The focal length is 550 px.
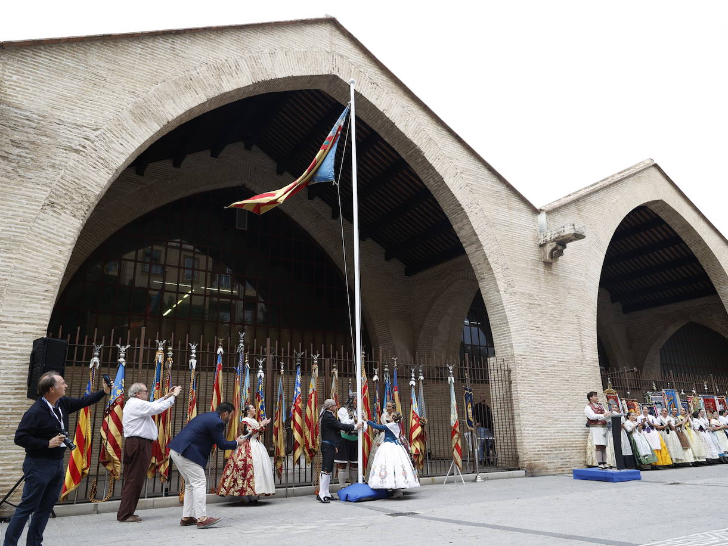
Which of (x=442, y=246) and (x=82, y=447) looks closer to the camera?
(x=82, y=447)

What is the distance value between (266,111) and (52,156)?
291 inches

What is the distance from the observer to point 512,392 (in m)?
11.9

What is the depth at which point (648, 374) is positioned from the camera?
21.9m

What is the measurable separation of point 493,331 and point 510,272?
4.60ft

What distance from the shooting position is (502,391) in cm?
1199

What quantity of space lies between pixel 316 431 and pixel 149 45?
23.8 feet

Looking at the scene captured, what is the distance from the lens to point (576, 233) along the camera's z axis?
12719 mm

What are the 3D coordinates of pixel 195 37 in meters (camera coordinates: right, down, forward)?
(-3.03, -4.24, 9.91)

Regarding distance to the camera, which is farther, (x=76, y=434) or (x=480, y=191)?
(x=480, y=191)

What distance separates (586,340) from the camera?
13430 millimetres

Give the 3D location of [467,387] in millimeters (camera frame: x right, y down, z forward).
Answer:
(2150, 2391, 11464)

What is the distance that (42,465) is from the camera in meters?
4.34

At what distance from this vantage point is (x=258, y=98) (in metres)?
14.0

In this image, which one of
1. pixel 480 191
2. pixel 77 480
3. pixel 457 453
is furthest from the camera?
pixel 480 191

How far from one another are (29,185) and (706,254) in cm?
1921

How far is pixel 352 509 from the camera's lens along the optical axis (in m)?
7.02

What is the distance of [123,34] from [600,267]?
1221 centimetres

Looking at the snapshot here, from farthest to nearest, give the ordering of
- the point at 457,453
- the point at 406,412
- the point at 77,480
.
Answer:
the point at 406,412 → the point at 457,453 → the point at 77,480

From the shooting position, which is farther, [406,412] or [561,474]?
[406,412]

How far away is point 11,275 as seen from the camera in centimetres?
736

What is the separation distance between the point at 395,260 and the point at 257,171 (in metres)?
5.43

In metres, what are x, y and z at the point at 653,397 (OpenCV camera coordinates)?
(7.82, 3.36, 14.89)
